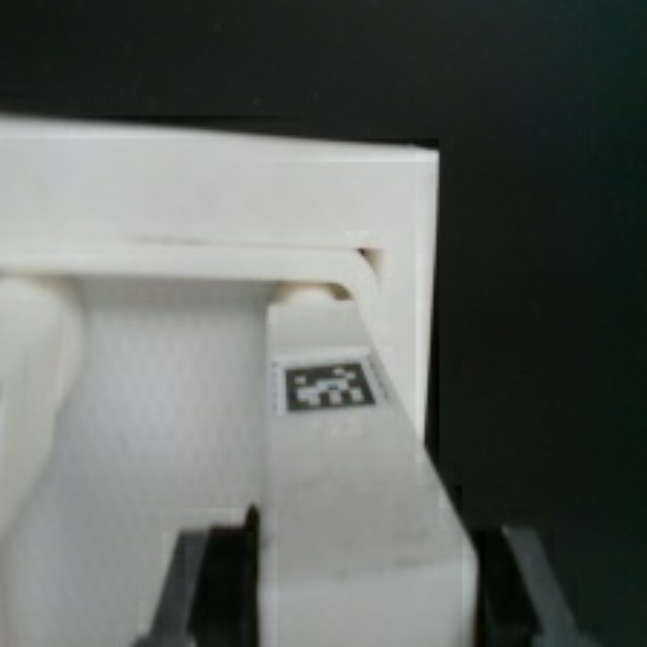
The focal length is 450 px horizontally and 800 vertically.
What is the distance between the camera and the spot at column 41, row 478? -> approximately 0.187 m
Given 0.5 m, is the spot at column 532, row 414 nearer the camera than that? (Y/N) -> Y
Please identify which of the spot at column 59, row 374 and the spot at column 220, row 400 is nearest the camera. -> the spot at column 59, row 374
